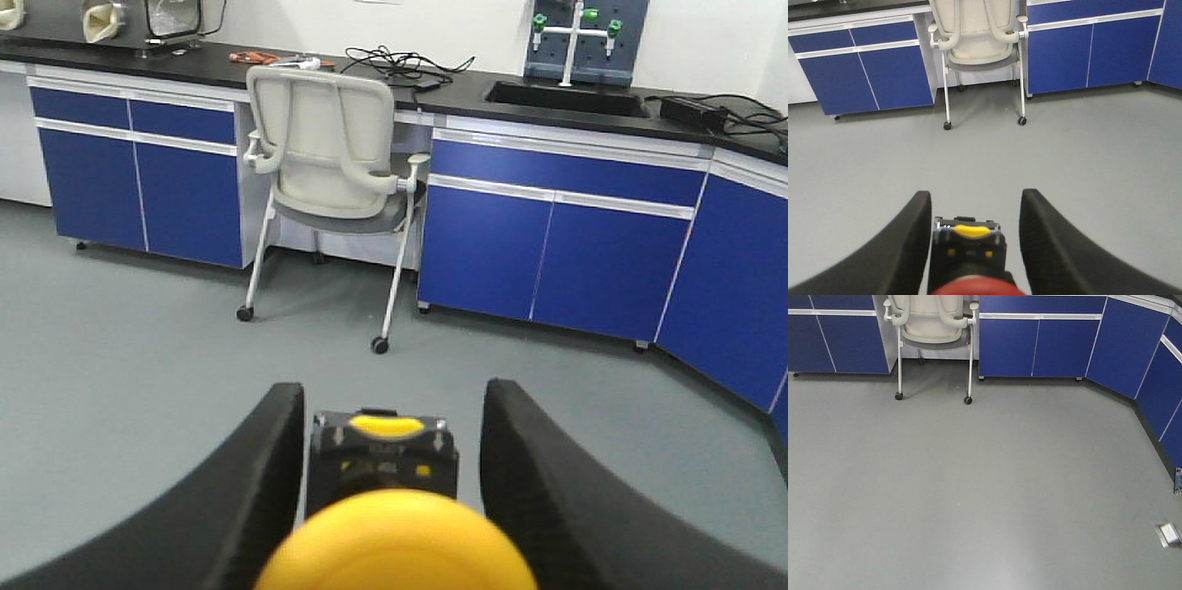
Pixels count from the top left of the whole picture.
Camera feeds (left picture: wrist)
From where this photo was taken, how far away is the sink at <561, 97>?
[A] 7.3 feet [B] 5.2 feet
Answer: A
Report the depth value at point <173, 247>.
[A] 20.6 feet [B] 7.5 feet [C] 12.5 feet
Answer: B
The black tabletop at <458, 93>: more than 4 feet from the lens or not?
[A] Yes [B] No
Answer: A
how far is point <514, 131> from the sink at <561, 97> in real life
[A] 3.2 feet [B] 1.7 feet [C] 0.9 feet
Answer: B
